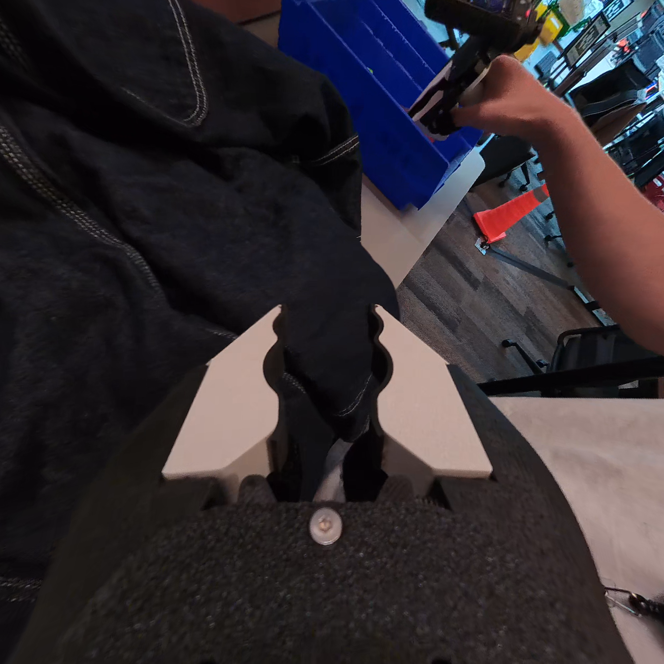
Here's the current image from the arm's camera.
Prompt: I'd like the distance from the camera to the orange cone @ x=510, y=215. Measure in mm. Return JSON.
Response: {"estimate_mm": 2305}

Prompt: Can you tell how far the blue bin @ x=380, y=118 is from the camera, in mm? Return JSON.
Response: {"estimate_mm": 351}

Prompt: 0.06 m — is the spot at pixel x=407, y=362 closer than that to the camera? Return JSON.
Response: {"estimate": false}

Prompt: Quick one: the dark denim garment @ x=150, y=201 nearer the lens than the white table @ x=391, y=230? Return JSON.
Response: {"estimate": true}

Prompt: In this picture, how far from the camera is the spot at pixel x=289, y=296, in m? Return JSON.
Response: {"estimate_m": 0.223}

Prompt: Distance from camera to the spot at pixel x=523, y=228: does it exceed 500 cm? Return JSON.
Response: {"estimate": false}

